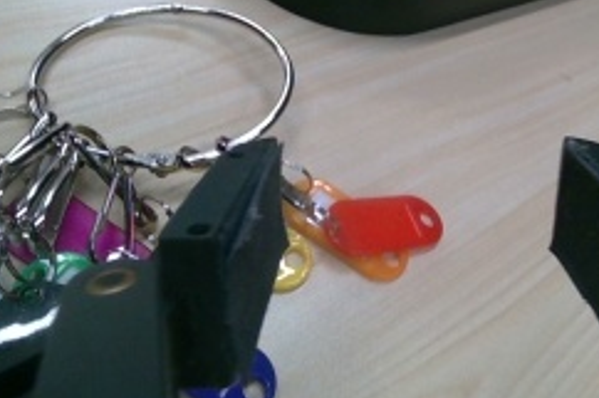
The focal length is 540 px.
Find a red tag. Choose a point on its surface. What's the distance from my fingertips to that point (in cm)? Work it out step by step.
Where the fingertips would meet: at (414, 179), depth ≈ 11.4 cm
Red tag: at (377, 223), depth ≈ 18.3 cm
Forward = object depth - fingertip depth = 18.3 - 11.4 = 6.9 cm
Right of the fingertips ≈ -0.7 cm
Down from the fingertips ≈ 2.0 cm
Total distance = √(forward² + right² + down²) = √(6.9² + (-0.7)² + 2.0²) = 7.2 cm
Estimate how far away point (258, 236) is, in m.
0.083
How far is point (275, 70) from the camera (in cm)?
22.2
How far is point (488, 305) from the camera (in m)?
0.187
